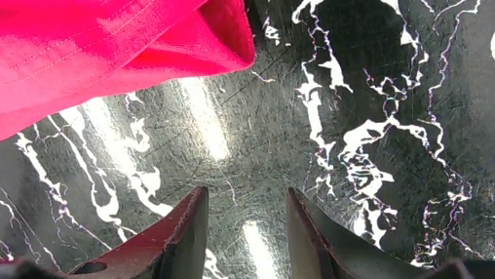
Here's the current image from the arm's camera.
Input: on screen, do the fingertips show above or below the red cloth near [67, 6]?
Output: below
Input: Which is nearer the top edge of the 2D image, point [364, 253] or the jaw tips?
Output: the jaw tips
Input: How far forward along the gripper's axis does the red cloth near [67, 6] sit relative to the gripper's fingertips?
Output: 0.077 metres
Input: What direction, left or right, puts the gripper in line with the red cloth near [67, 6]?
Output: left
